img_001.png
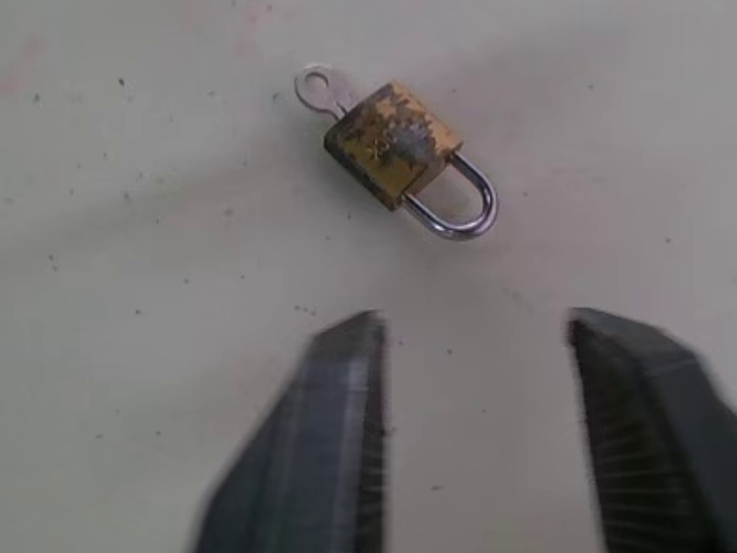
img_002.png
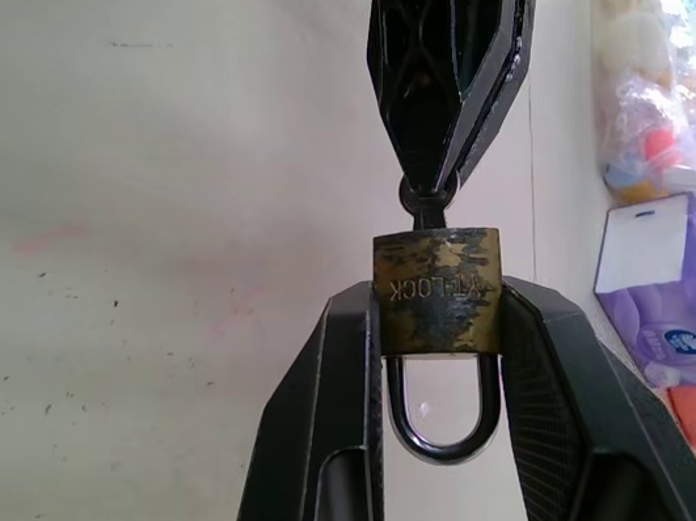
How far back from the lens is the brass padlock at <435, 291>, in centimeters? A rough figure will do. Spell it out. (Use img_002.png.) Nine centimetres
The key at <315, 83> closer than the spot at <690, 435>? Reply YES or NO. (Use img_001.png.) NO
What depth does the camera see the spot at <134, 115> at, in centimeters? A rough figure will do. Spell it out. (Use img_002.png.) Fourteen centimetres
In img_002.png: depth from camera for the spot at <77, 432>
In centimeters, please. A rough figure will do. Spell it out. Twelve centimetres
